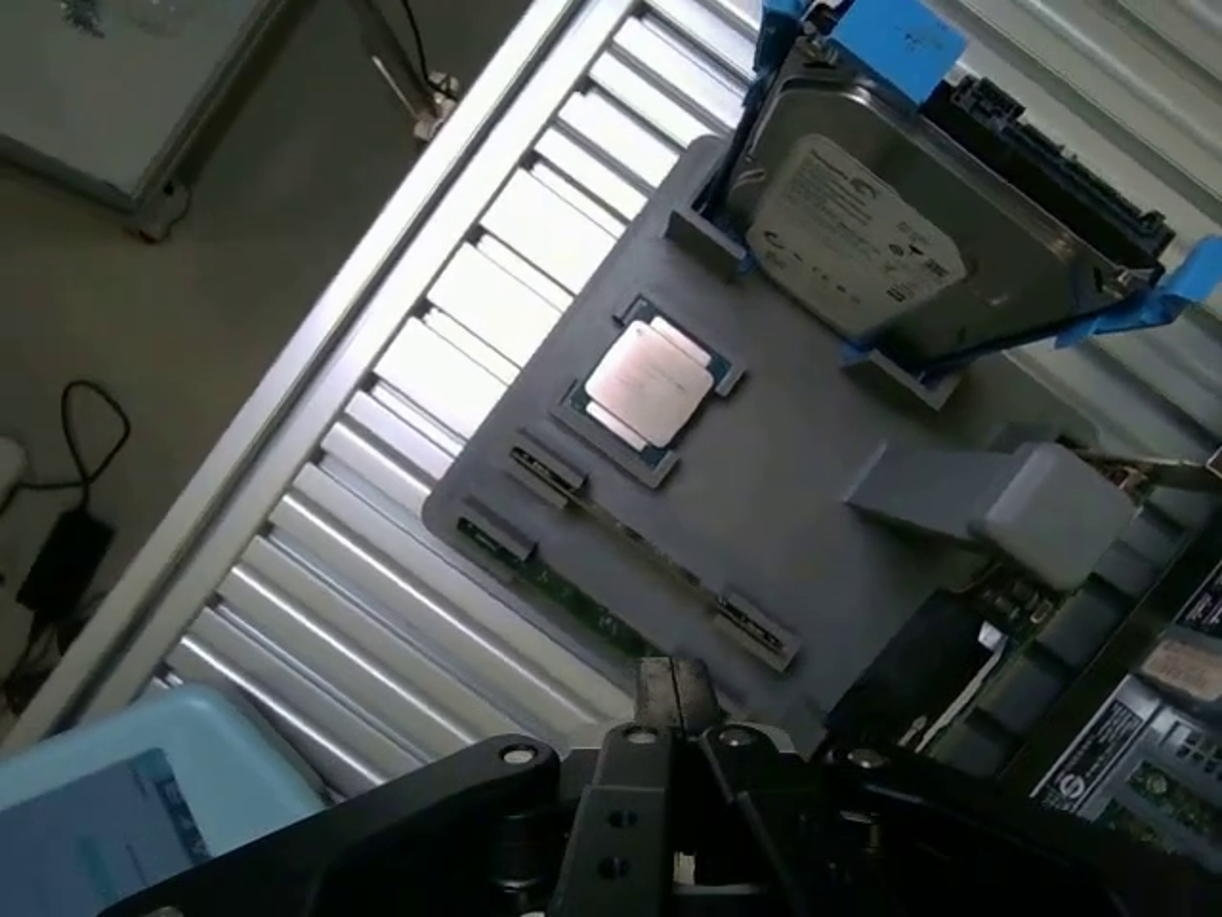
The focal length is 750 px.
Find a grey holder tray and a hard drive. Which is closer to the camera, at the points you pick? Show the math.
Grey holder tray: pixel (802, 516), depth ~ 32.1 cm
Hard drive: pixel (900, 213), depth ~ 20.2 cm
Depths: 20.2 < 32.1
Answer: hard drive
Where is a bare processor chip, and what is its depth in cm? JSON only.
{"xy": [650, 381], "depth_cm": 30.6}
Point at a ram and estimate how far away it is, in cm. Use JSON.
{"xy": [606, 614], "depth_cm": 32.0}
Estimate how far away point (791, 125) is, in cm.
20.0
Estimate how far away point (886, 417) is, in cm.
31.9
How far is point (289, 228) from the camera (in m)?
1.18
